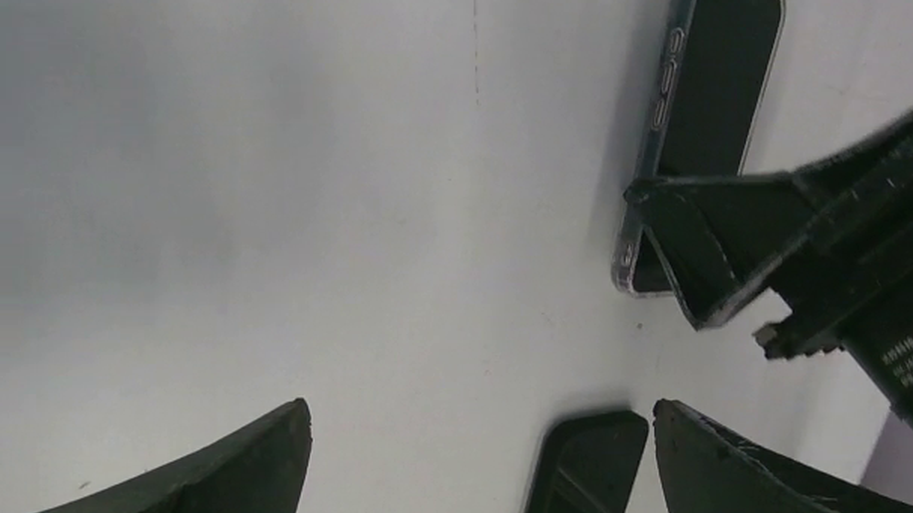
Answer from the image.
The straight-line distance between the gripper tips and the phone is 0.223 m.
